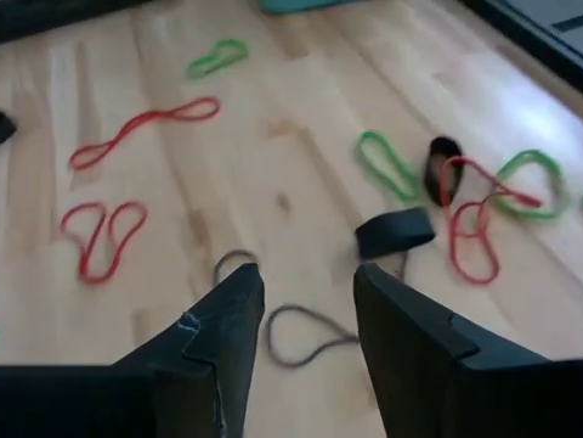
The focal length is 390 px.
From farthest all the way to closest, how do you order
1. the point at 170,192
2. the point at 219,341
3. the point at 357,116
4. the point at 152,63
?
1. the point at 152,63
2. the point at 357,116
3. the point at 170,192
4. the point at 219,341

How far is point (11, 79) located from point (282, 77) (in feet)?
0.99

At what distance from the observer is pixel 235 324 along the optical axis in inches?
2.80

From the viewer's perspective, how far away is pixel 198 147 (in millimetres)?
339

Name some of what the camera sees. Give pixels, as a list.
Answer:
- black band [395, 231]

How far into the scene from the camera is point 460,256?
26.6 centimetres

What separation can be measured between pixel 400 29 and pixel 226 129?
219 mm

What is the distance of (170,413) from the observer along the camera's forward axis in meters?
0.04

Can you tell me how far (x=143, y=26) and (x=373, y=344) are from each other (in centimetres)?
48.9

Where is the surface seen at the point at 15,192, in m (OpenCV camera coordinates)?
(-0.235, -0.022, 0.324)

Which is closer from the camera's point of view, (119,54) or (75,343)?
(75,343)

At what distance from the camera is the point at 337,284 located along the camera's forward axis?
0.26 meters

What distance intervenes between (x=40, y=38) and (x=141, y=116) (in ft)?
0.74

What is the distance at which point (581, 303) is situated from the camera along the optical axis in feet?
0.80

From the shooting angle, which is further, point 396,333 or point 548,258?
point 548,258

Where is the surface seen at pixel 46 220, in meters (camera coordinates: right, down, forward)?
(-0.195, 0.001, 0.305)

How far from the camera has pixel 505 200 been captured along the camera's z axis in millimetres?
287

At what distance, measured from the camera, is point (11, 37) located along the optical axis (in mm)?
460
